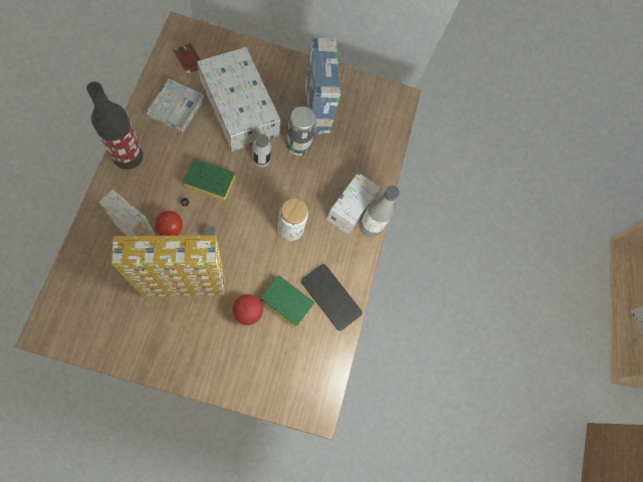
[request] What depth would a depth sensor at the camera report for the sponge at column 209, row 179? Use feet. Number only.
[reply] 4.4
[request] What depth would a depth sensor at the camera report for pixel column 33, row 123? Use feet. Number only.
[reply] 6.5
[request] What depth would a depth sensor at the camera report for the box at column 353, row 203? Use feet. Number only.
[reply] 4.3
[request] What depth would a depth sensor at the camera report for pixel column 623, row 229? Use feet. Number only.
[reply] 7.1
[request] What depth would a depth sensor at the camera report for pixel column 101, row 135? Use feet. Number only.
[reply] 3.9
